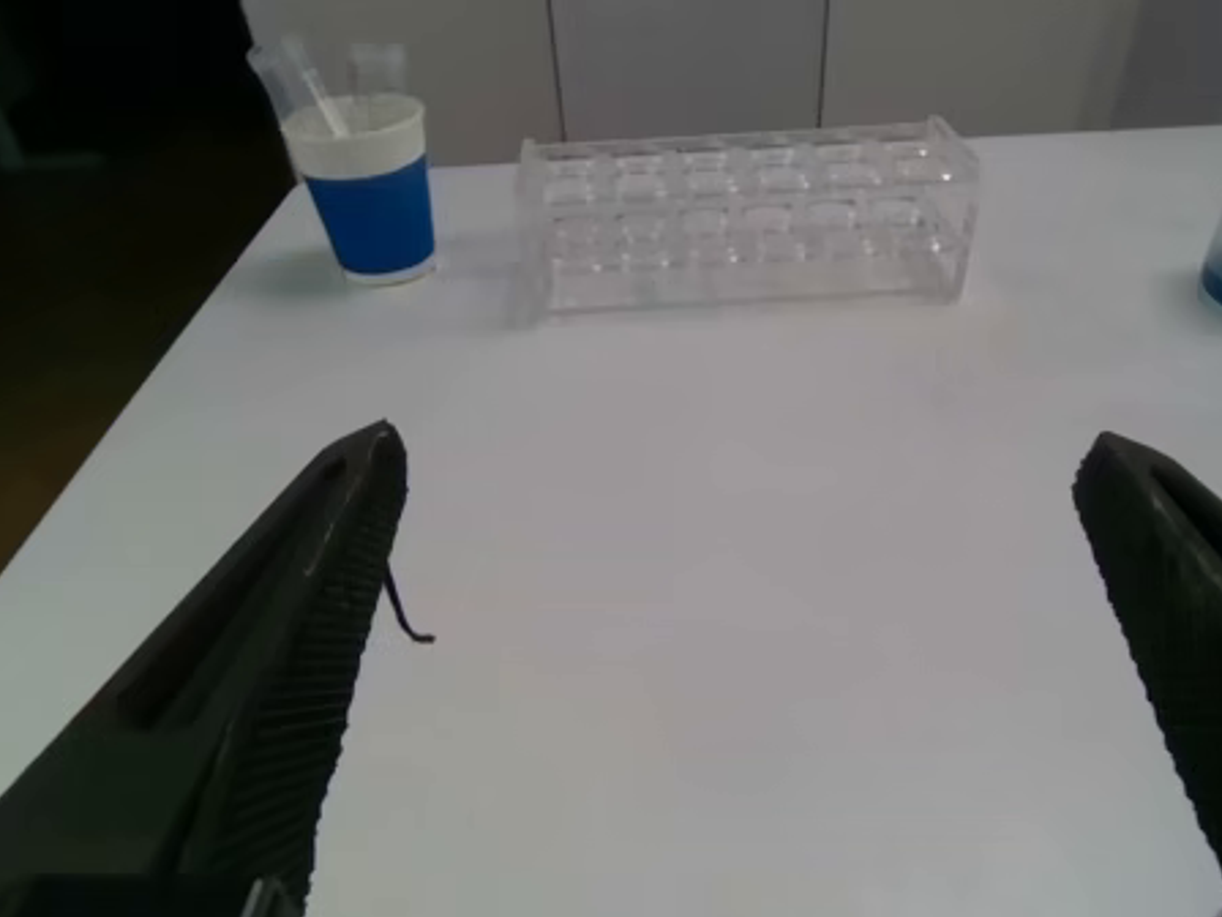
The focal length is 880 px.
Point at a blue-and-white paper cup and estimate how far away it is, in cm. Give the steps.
Location: (361, 167)
Edge pixels: (351, 99), (365, 281)
Size in the image = sqrt((365 - 351)^2 + (281 - 99)^2) = 183 px
True size: about 10.4 cm
Depth = focal length * true size / size in the image = 880 * 10.4 / 183 = 50.0 cm
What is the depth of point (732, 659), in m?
0.30
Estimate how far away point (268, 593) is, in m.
0.09
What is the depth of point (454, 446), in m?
0.40
